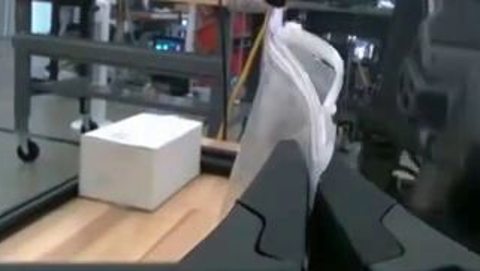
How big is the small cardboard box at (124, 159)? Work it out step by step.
Real size ≈ 16.6 cm
Edge pixels: (79, 155), (197, 166)
Size in the image = √((197 - 79)² + (166 - 155)²) = 119 px
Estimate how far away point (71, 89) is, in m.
3.108
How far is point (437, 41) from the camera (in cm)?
30.9
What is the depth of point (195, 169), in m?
0.707
